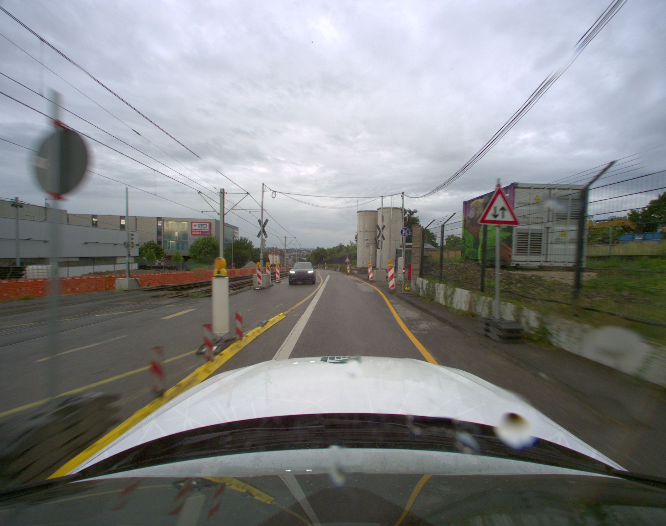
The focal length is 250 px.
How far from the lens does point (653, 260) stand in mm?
8002

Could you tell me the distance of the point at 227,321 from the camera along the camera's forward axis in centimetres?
465

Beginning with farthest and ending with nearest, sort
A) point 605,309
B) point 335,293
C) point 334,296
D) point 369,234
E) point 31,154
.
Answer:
point 369,234, point 335,293, point 334,296, point 605,309, point 31,154

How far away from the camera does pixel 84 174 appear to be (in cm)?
218

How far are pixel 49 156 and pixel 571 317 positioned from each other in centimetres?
638

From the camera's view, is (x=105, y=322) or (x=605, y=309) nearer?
(x=605, y=309)

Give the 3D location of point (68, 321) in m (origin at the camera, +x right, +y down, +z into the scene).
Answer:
(-7.17, 1.57, 6.65)

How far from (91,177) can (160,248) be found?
7657 centimetres

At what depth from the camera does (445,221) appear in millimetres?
8962

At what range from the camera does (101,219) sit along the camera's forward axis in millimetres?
74164

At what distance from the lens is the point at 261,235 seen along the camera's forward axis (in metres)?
16.2

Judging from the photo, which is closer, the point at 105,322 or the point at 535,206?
the point at 105,322

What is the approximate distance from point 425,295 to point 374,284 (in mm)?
6774

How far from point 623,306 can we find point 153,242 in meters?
80.5

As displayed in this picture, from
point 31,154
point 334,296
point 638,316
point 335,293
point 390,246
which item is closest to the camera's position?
point 31,154

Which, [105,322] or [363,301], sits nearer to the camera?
[105,322]

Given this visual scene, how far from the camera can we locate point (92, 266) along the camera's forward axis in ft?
124

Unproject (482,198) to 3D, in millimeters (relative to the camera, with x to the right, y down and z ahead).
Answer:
(5513, -2348, 9454)

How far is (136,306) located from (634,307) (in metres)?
13.1

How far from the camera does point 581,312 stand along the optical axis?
402 centimetres

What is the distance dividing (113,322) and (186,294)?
245 inches

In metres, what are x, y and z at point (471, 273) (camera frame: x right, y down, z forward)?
(4.45, 0.39, 8.27)

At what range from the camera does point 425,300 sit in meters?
9.14
